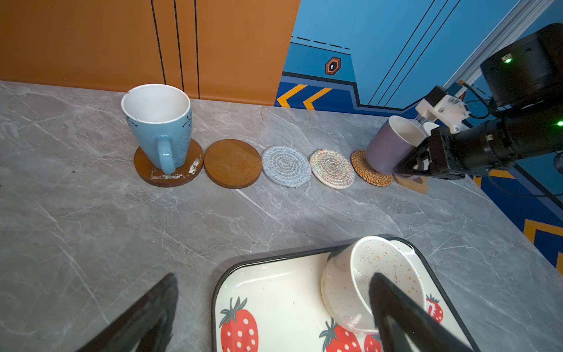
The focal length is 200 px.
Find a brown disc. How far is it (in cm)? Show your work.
Pixel: (231, 159)
Edges: (203, 163), (262, 163)
Span in pixels = 262 - 203 = 59 px
True span: about 10.7 cm
Depth = focal length * true span / span in pixels = 200 * 10.7 / 59 = 36.3 cm
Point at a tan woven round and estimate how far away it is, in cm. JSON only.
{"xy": [376, 179], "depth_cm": 45.6}
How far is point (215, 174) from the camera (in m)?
0.347
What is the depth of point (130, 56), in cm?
40.8
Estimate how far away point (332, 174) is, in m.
0.429
